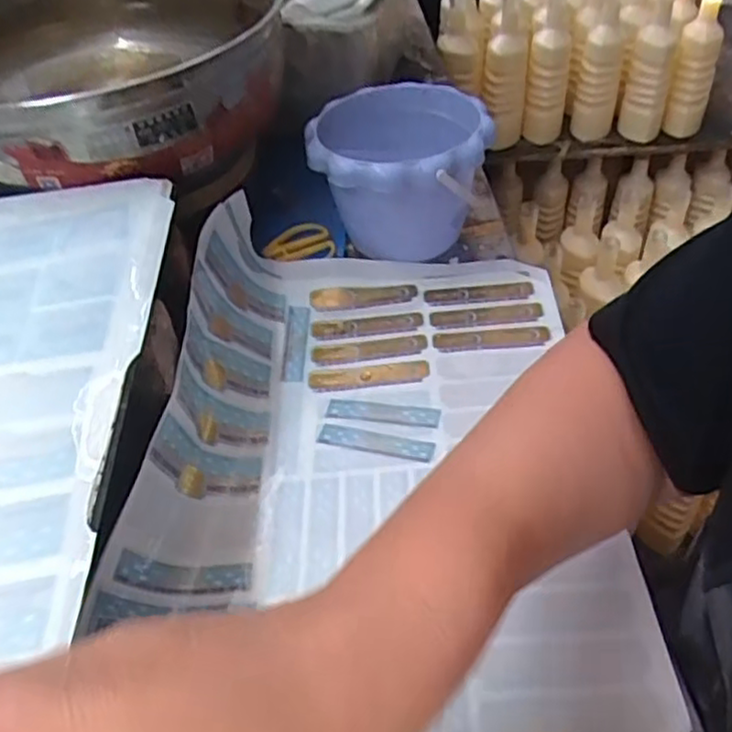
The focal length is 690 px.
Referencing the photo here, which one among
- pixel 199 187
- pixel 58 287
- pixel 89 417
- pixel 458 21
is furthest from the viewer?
pixel 458 21

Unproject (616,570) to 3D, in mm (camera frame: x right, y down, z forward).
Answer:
(149, 122, 402)

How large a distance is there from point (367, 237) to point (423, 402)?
175mm

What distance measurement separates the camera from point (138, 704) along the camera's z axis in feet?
0.529

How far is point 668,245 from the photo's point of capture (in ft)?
3.781

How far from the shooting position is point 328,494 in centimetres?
46.2

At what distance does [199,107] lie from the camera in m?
0.508

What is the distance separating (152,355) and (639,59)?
1.161 meters

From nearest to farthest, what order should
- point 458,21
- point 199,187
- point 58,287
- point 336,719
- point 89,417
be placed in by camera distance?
point 336,719 → point 89,417 → point 58,287 → point 199,187 → point 458,21

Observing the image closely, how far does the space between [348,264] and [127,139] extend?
0.680 feet

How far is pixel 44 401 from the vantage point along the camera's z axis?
14.55 inches

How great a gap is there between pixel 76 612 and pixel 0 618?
0.103 ft

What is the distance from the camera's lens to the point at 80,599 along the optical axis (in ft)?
0.943

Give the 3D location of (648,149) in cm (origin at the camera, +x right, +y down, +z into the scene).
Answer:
(54.2, -41.5, 132.2)

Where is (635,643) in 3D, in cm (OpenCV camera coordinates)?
(15.0, 15.5, 37.4)

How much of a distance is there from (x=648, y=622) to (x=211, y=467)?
0.294 m

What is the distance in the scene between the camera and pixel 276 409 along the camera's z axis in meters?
0.527

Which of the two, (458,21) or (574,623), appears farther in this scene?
(458,21)

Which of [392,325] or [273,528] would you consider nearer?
[273,528]

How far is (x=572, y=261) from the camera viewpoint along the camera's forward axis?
123.2cm

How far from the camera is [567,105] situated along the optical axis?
4.494ft

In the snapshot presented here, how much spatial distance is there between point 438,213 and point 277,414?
8.44 inches
